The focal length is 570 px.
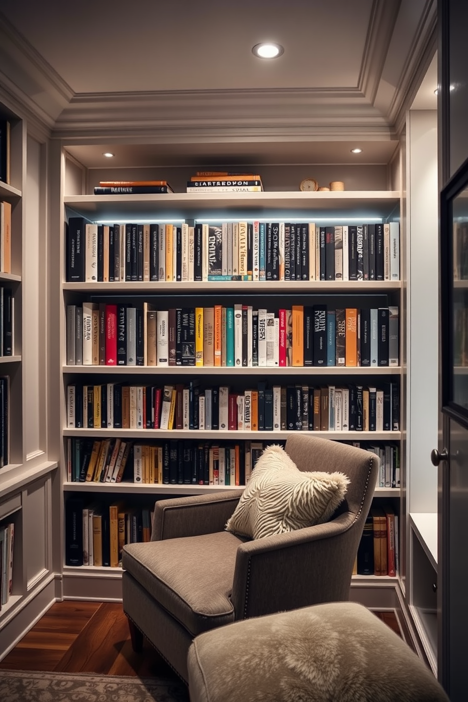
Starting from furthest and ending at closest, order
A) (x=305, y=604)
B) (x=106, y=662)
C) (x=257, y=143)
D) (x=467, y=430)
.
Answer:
(x=257, y=143) → (x=106, y=662) → (x=305, y=604) → (x=467, y=430)

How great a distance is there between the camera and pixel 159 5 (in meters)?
1.94

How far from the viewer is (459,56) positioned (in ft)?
4.87

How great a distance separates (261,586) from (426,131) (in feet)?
6.40

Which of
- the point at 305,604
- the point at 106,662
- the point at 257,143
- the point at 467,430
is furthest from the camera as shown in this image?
the point at 257,143

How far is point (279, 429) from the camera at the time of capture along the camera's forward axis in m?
2.82

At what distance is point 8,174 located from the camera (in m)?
2.52

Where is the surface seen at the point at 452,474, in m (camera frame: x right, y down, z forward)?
(0.60, 0.34, 1.57)

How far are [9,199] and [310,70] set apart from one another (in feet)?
4.68

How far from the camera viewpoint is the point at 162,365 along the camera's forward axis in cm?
285

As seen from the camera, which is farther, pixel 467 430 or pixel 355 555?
pixel 355 555

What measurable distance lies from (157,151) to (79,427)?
4.77 ft

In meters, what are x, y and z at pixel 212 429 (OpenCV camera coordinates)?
(-0.11, 0.39, 2.84)

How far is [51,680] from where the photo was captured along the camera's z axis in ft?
7.13

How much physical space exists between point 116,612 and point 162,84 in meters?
2.47

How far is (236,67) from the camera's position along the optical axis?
2.36 m

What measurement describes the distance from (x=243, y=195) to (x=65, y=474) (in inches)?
65.2

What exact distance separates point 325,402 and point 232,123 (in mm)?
1418

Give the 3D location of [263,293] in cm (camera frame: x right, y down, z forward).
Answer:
(16, -31, 302)

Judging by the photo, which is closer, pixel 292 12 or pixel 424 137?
pixel 292 12

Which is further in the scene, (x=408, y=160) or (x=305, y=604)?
(x=408, y=160)

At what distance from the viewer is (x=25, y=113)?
255cm

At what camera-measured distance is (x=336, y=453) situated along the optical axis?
223 cm
